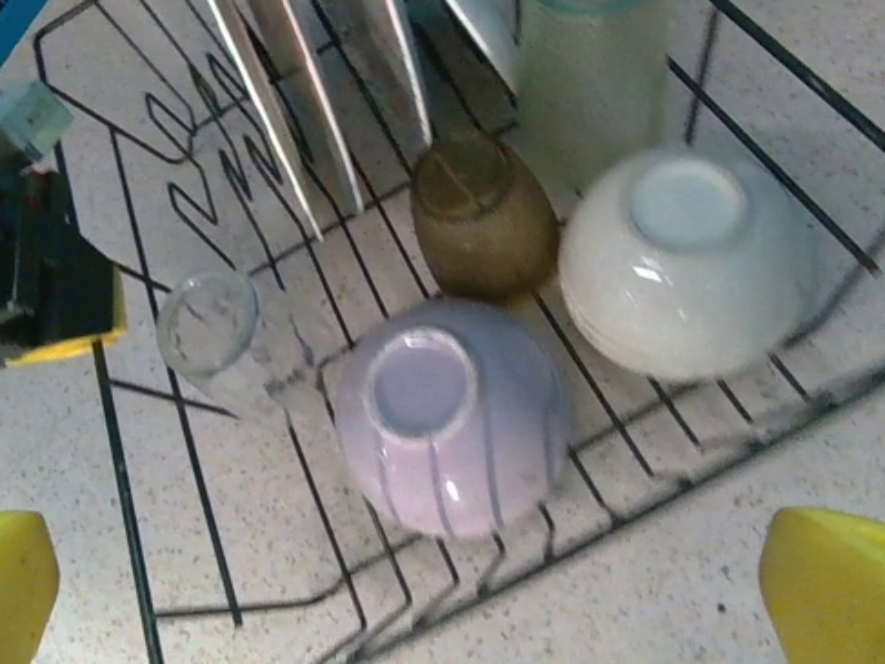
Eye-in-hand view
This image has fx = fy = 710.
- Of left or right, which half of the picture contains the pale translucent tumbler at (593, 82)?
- Right.
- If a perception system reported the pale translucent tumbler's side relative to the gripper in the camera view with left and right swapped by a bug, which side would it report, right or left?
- Left.
